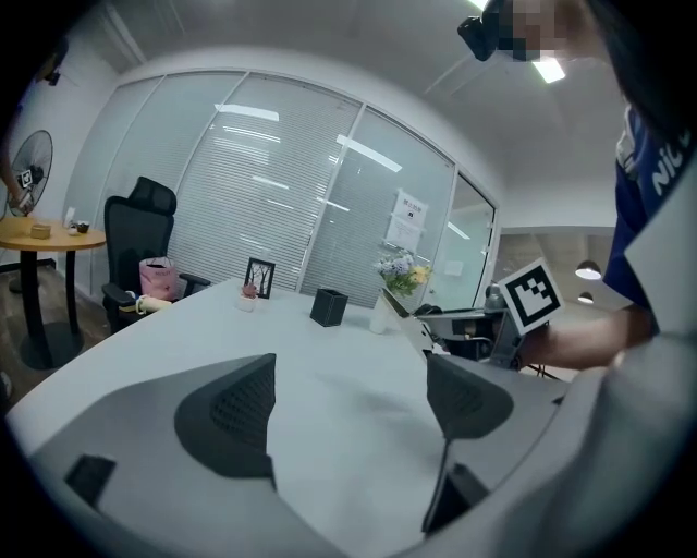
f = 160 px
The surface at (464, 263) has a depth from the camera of 1.681 m.
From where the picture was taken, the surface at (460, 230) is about 1.591 m away.
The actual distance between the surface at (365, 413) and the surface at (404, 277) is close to 0.462 m.
